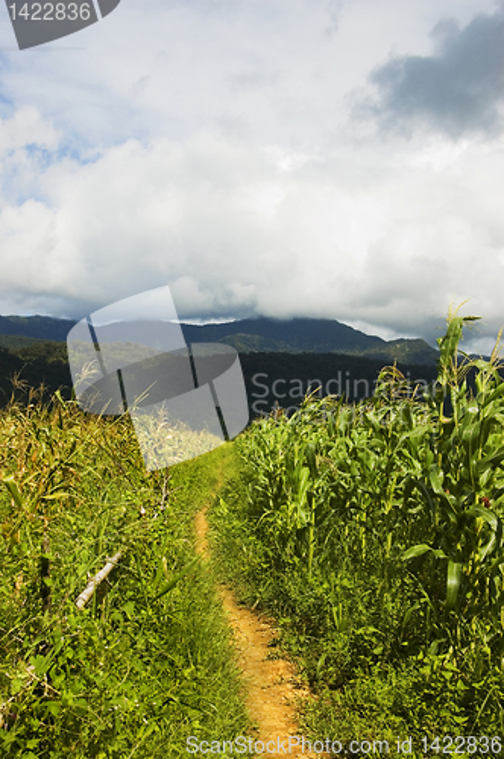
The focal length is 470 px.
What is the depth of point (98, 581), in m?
2.943
